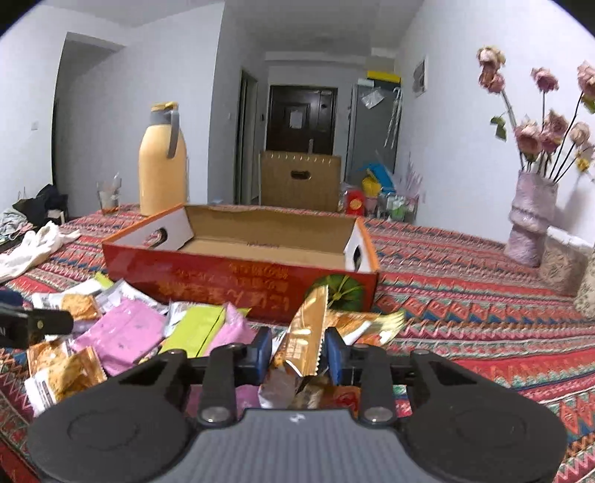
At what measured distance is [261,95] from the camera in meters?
3.975

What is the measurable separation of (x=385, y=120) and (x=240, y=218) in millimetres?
2937

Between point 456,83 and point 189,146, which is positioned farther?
point 189,146

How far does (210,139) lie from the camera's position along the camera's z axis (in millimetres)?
2633

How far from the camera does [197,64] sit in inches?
88.06

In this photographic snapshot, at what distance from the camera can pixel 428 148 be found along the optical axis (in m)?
1.764

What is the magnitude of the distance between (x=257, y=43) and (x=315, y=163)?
140.32 inches

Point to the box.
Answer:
(242, 275)

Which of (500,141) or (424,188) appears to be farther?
(424,188)

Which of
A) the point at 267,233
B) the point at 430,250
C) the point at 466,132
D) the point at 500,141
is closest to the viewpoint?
the point at 267,233

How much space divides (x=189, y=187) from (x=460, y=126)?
2672 mm

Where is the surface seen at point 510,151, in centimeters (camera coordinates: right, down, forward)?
(81.8, -45.0, 76.5)

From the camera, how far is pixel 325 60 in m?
3.678

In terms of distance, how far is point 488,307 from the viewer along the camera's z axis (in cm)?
34.5

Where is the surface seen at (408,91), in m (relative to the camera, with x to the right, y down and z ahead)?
(1.114, -1.792, 2.231)

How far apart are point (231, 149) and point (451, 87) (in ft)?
9.110

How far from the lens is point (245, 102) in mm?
3465

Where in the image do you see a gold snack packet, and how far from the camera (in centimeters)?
(305, 334), 13.1 centimeters

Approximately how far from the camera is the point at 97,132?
2586mm
